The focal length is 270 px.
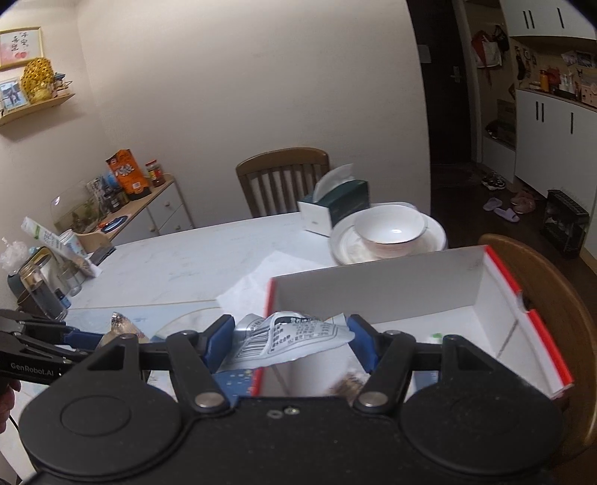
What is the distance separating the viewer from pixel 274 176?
1.297 m

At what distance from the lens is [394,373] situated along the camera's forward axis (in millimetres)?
69

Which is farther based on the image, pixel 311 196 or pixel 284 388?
pixel 311 196

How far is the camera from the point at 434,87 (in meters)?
2.142

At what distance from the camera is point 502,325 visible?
0.830ft

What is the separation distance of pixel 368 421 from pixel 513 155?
2.737 meters

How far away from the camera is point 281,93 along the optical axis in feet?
3.539

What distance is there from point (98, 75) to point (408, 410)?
174.7 cm

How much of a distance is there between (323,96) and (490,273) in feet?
3.528

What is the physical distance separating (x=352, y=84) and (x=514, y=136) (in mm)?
1807

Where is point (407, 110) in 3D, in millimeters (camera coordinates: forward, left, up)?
(1061, -519, 651)

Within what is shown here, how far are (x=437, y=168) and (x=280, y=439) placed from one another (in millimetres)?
3026

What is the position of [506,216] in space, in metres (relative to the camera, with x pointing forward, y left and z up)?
(1.629, -1.611, 0.289)

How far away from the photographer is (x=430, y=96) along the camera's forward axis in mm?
2205

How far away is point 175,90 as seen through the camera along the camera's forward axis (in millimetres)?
1077

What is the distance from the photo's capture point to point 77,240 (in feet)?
2.628

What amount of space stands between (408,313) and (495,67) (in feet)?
9.352

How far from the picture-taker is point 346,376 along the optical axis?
29.0 cm

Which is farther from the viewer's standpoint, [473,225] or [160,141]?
[473,225]

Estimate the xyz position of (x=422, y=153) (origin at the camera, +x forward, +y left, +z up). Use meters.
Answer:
(1.167, -0.621, 0.487)

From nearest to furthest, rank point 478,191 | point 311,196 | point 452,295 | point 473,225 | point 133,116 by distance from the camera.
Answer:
point 452,295 < point 311,196 < point 133,116 < point 473,225 < point 478,191

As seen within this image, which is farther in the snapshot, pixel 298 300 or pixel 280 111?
pixel 280 111

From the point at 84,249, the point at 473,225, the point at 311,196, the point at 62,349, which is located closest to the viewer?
the point at 62,349
